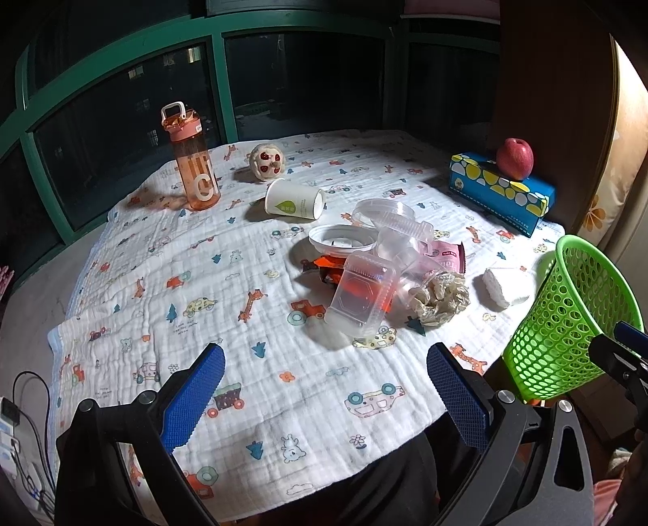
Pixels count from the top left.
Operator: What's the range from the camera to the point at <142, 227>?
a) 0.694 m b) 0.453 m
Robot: b)
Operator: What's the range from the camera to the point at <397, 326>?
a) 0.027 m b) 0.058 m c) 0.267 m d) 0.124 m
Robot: c)
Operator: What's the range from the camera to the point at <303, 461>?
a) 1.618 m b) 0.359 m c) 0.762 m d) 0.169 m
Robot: d)
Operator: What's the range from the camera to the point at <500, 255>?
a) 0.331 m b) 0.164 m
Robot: a)
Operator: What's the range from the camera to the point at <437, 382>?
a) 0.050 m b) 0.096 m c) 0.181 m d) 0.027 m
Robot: b)
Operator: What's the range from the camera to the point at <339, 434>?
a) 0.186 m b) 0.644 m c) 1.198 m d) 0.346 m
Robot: a)
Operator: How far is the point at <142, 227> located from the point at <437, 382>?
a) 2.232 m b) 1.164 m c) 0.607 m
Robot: c)
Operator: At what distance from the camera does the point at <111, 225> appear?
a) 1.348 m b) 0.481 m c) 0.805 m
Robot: b)
